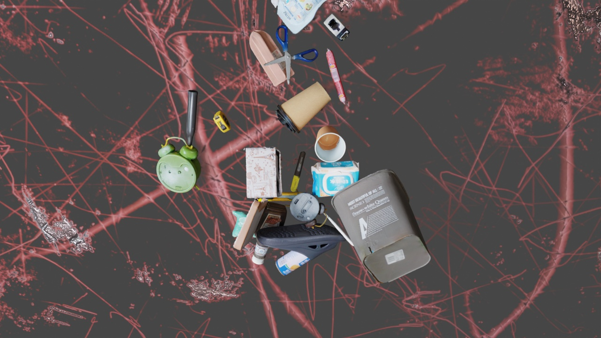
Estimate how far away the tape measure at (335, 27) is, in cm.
107.6
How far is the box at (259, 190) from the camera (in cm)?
113.5
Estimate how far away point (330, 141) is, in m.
1.105
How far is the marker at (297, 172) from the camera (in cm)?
123.0
